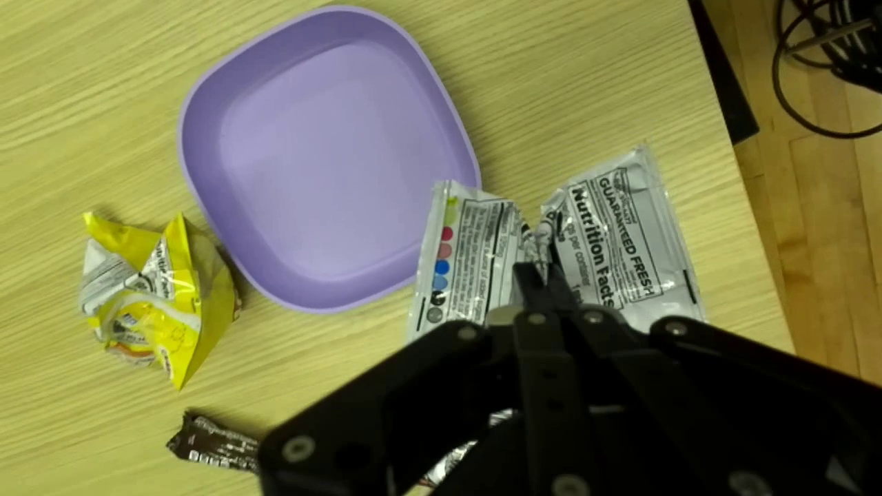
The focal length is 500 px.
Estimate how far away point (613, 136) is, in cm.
34.2
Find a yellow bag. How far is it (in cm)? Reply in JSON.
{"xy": [160, 308], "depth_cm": 32.6}
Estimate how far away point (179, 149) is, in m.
0.333
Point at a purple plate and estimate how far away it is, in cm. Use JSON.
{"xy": [322, 136], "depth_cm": 35.4}
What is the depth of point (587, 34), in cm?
32.8
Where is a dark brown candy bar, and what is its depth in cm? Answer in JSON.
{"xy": [209, 445], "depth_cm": 39.9}
